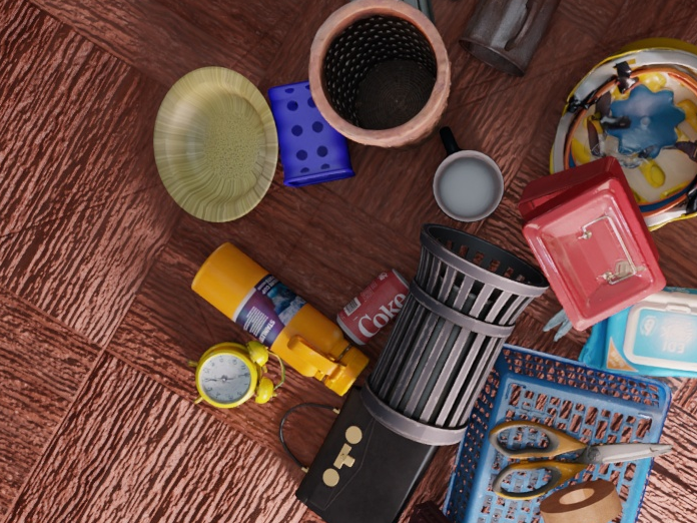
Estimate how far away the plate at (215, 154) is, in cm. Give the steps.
Edge pixels: (215, 66), (215, 223)
Physical span across the view ≈ 19.3 cm
Apparent span = 223 − 66 = 157 px
Focal length ≈ 920 px
Distance from the camera = focal length × physical span ÷ apparent span = 920 × 19.3 ÷ 157 = 113.1 cm
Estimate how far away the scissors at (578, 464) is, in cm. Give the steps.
Edge pixels: (499, 452), (671, 445)
Physical span across the view ≈ 20.9 cm
Apparent span = √((671 − 499)² + (452 − 445)²) = 172 px
Distance from the camera = focal length × physical span ÷ apparent span = 920 × 20.9 ÷ 172 = 111.8 cm
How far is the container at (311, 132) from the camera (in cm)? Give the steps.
Edge pixels: (300, 82), (320, 183)
Physical span across the view ≈ 12.7 cm
Apparent span = √((320 − 300)² + (183 − 82)²) = 103 px
Distance from the camera = focal length × physical span ÷ apparent span = 920 × 12.7 ÷ 103 = 113.4 cm
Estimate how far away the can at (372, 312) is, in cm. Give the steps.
Edge pixels: (344, 334), (405, 279)
Physical span across the view ≈ 10.4 cm
Apparent span = √((405 − 344)² + (334 − 279)²) = 82 px
Distance from the camera = focal length × physical span ÷ apparent span = 920 × 10.4 ÷ 82 = 116.7 cm
